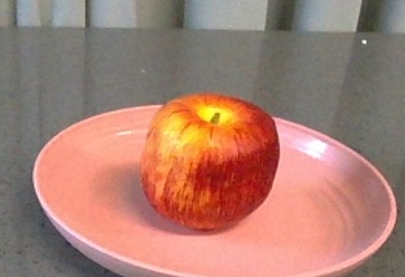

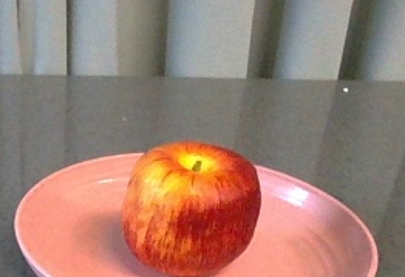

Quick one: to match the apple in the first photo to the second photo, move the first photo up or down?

Down.

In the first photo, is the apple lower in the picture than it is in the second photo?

No.

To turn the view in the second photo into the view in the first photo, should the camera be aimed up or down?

Down.

